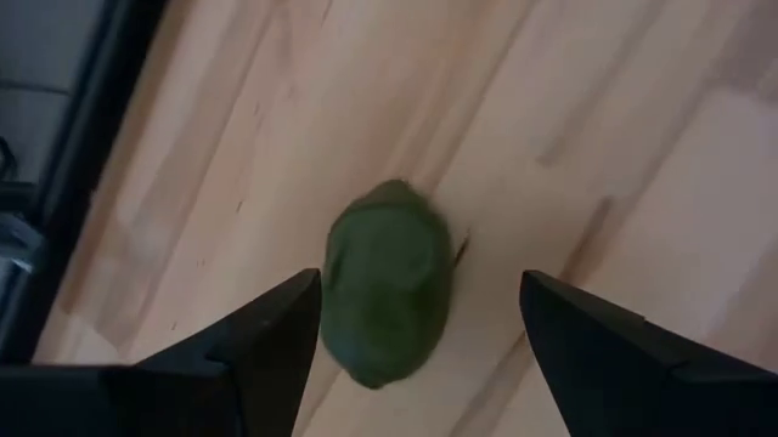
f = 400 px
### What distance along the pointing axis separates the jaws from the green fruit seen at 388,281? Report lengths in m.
The green fruit seen at 388,281: 0.029 m.

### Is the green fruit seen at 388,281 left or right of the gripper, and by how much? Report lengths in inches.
0.4 in left.

